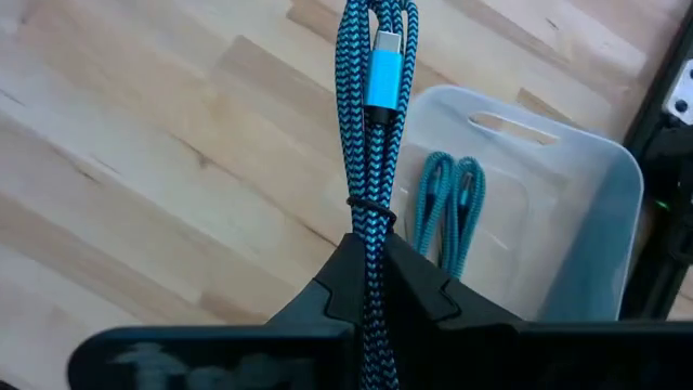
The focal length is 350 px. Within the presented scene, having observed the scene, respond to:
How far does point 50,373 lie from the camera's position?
228mm

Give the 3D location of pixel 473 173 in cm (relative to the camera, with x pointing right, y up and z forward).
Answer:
(9.7, 1.5, 26.2)

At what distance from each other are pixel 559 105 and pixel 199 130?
0.274 meters

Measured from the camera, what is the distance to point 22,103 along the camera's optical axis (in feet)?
0.773

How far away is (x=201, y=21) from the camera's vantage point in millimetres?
251

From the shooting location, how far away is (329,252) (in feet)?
0.823

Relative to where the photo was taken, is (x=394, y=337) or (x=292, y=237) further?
(x=292, y=237)

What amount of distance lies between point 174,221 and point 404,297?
0.210m

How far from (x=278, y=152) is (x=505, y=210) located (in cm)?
17.5

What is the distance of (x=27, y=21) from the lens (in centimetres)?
23.9

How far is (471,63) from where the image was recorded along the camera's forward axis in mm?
270

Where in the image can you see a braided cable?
[373, 119]

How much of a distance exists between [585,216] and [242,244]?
0.261 meters

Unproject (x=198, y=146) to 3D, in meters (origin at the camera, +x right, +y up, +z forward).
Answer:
(-0.102, 0.033, 0.246)

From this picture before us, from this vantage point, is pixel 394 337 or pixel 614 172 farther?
pixel 614 172

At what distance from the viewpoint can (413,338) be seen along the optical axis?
0.236ft

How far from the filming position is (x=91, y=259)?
0.235 m

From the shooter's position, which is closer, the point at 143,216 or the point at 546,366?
the point at 546,366
